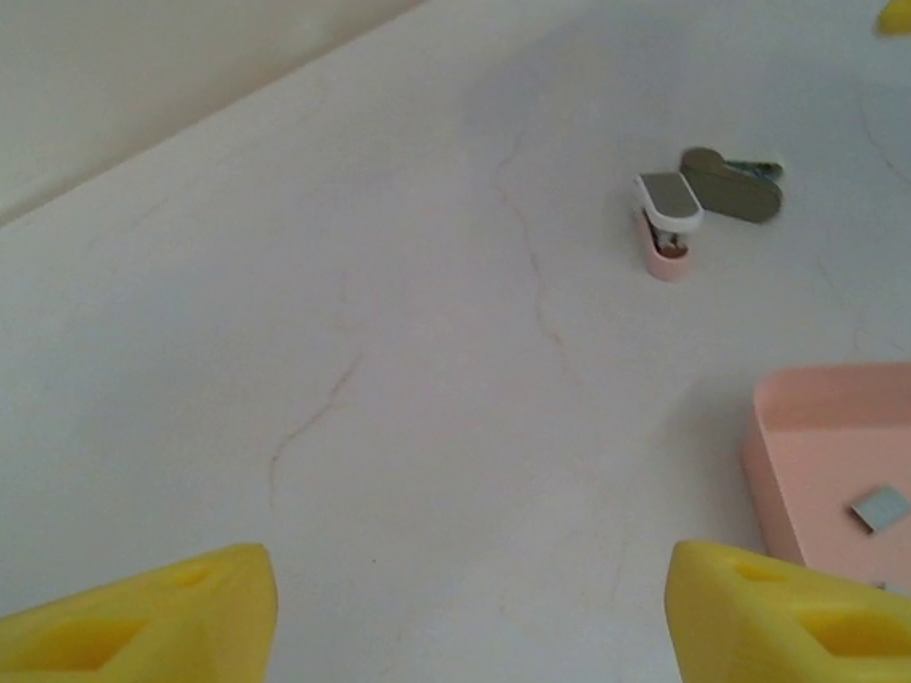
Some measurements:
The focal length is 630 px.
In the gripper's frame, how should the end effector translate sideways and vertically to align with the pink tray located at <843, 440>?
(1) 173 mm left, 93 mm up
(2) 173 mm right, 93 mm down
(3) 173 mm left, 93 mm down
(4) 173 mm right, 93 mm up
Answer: 2
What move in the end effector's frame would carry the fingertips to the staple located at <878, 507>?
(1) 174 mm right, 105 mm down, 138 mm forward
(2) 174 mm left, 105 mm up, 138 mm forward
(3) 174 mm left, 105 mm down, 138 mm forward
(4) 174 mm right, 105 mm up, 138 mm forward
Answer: 1
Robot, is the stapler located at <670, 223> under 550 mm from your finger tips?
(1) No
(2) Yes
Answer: 2
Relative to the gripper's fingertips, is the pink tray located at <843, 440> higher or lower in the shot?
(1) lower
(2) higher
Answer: 2
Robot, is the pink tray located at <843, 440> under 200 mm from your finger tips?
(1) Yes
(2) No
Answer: 2
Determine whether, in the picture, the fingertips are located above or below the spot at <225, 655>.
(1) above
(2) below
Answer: 1
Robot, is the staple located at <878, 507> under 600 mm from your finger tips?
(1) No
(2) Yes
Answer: 2
